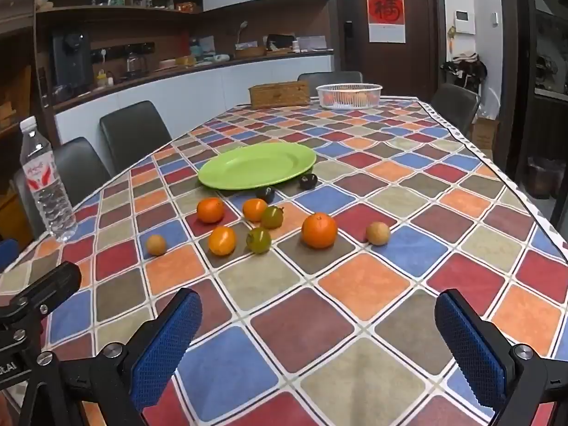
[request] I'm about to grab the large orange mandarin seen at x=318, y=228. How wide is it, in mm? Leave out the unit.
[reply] 38
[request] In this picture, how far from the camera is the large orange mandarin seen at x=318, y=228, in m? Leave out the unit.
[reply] 0.296
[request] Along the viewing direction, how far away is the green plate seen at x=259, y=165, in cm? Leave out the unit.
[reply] 52.9
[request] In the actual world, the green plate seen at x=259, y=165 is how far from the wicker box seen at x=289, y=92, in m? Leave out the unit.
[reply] 0.683
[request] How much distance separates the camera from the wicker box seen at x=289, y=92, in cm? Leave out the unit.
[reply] 109.4
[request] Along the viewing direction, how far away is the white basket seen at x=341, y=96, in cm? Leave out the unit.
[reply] 95.9
